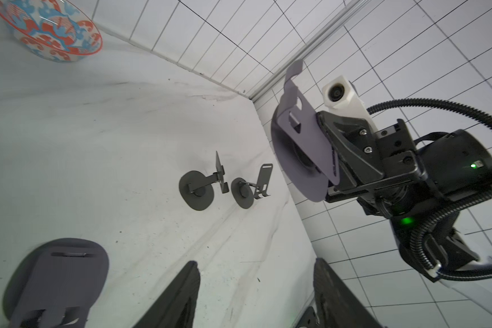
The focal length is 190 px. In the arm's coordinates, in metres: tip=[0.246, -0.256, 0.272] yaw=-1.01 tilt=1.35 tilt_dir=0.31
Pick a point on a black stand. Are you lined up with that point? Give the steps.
Black stand: at (241, 190)
Going straight down, the gripper lands at: (88, 318)
Offset right in the image ≈ 0.227 m
Offset up in the image ≈ 0.275 m
Image right, in the arm's axes = (cos(yaw), sin(yaw)) = (cos(-1.01), sin(-1.01)) = (0.532, -0.847)
Image up, in the arm's axes = (-sin(yaw), cos(yaw)) = (0.847, 0.532)
Move = offset right · image right + offset up · image up = 0.227 · (0.532, -0.847) + 0.275 · (0.847, 0.532) = (0.354, -0.046) m
Target = tip + move = (0.246, -0.256) + (0.354, -0.046) = (0.600, -0.302) m
Distance to move = √(0.354² + (-0.046)²) = 0.357 m
Lined up (within 0.02 m)? 0.357 ≥ 0.02, so no
